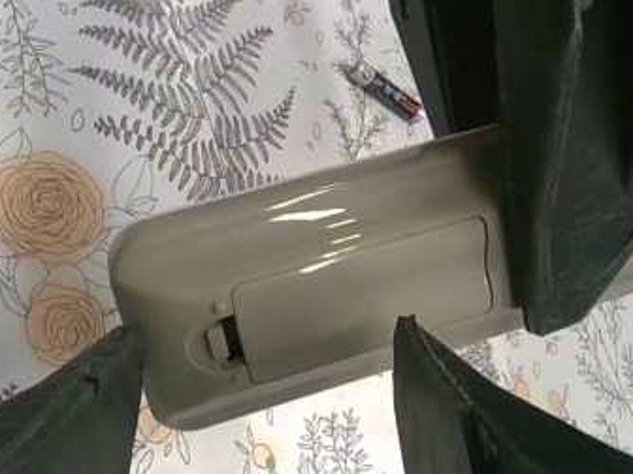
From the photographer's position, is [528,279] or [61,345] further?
[61,345]

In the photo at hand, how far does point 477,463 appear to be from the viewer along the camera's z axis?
90mm

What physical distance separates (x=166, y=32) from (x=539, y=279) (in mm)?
197

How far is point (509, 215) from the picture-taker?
156mm

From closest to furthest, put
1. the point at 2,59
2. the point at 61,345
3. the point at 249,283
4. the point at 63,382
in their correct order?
the point at 63,382, the point at 249,283, the point at 61,345, the point at 2,59

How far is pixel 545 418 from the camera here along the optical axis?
98mm

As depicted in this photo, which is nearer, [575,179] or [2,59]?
[575,179]

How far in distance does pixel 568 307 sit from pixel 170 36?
19.9cm

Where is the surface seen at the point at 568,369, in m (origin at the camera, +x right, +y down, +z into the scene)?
(0.124, 0.066, 0.373)

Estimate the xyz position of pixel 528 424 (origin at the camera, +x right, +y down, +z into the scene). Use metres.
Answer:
(0.027, 0.024, 0.095)

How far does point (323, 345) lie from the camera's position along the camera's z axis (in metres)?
0.152

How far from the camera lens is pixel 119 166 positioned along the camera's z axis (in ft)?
0.859

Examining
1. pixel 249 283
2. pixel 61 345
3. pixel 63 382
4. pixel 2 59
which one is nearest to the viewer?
pixel 63 382

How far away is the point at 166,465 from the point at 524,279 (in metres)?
0.136

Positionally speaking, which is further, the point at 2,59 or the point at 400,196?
the point at 2,59

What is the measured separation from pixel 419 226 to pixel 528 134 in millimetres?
28

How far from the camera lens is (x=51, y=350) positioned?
0.225 metres

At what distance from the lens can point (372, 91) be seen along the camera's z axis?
1.155ft

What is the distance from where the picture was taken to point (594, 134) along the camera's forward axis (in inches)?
5.71

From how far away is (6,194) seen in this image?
23.4 cm

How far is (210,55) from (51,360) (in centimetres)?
14.4

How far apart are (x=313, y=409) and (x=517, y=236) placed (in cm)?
14.3

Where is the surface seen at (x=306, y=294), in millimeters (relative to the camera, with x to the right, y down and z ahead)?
(-2, 12, 148)
